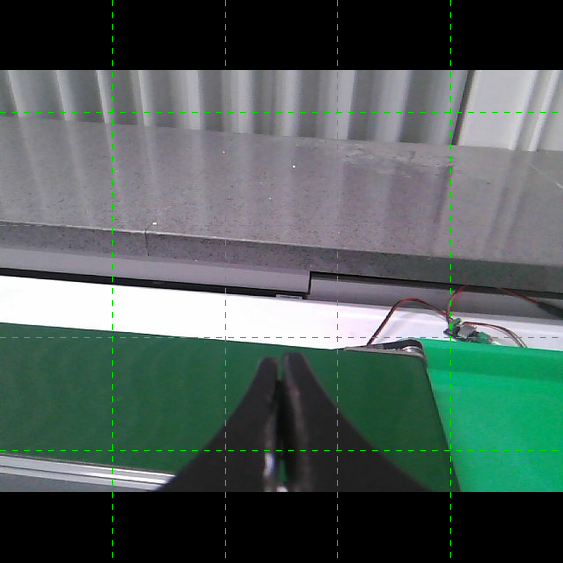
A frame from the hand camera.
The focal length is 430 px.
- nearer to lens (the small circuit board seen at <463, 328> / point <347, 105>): The small circuit board seen at <463, 328>
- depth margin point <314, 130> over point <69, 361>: 24.5 inches
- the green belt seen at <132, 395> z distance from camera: 14.5 inches
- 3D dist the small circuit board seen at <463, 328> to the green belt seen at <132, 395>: 16.1 inches
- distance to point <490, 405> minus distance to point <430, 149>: -21.8 inches
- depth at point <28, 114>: 42.1 inches
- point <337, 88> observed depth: 38.2 inches
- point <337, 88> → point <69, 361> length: 32.2 inches
